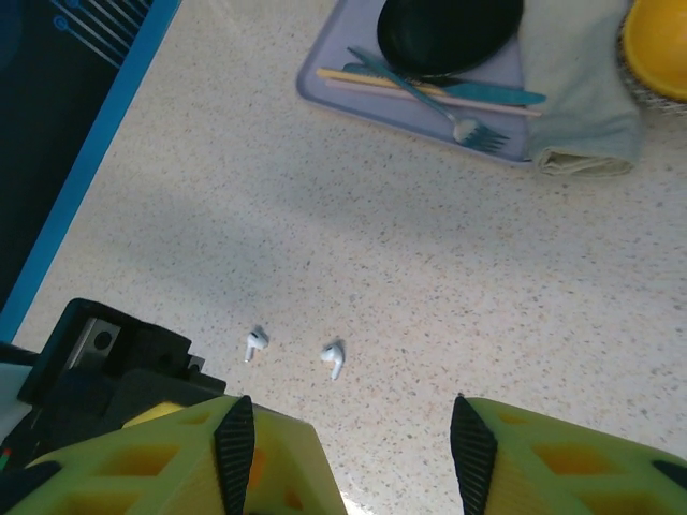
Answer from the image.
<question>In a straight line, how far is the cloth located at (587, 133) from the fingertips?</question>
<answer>About 34.0 centimeters.</answer>
